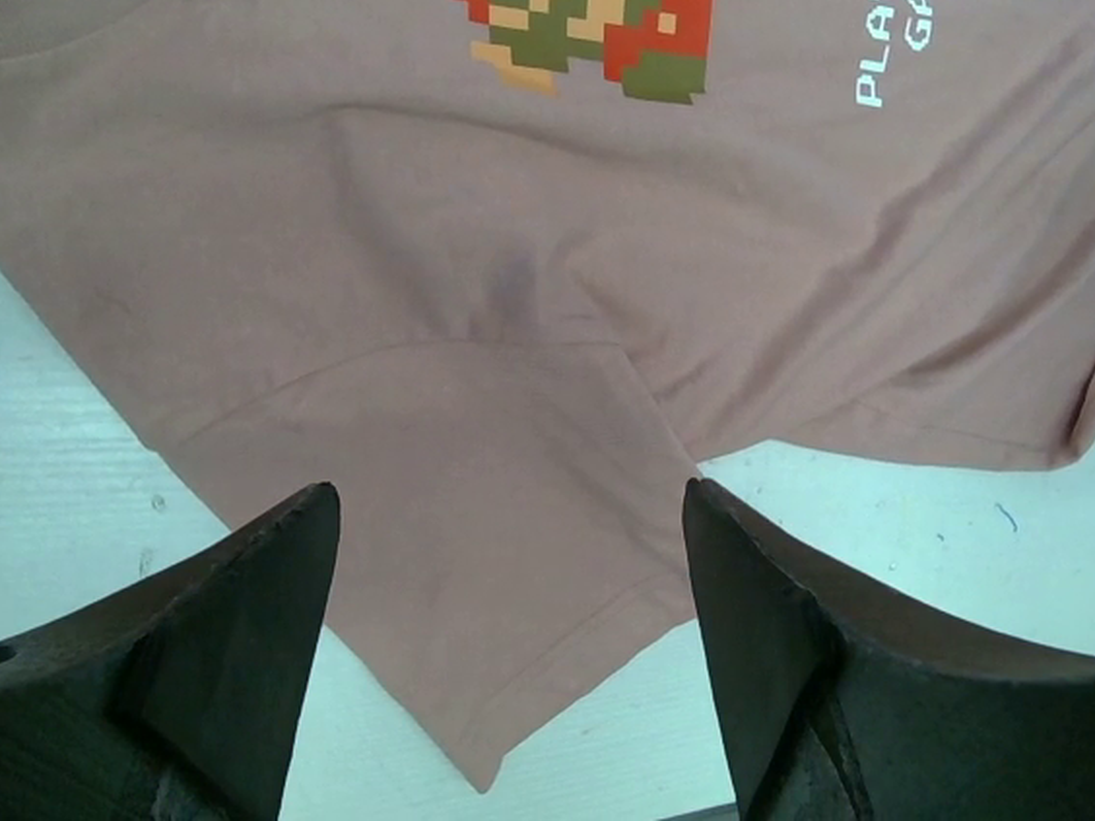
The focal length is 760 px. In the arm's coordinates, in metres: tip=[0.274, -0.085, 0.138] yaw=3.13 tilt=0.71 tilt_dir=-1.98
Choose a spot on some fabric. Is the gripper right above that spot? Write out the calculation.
Fabric: at (478, 208)
Going straight down, the gripper lands at: (412, 363)
Gap right in the image ≈ 0.024 m
Gap up in the image ≈ 0.053 m
Image right, in the arm's axes = (cos(yaw), sin(yaw)) = (cos(3.13), sin(3.13)) = (-1.000, 0.012)
Image up, in the arm's axes = (-sin(yaw), cos(yaw)) = (-0.012, -1.000)
Move = gap right × image right + gap up × image up = 0.024 × (-1.000, 0.012) + 0.053 × (-0.012, -1.000) = (-0.025, -0.053) m
New position = tip + move = (0.274, -0.085) + (-0.025, -0.053) = (0.249, -0.138) m
Length of the move = √((-0.025)² + (-0.053)²) = 0.059 m
Lined up (within 0.02 m)? 0.059 ≥ 0.02, so no
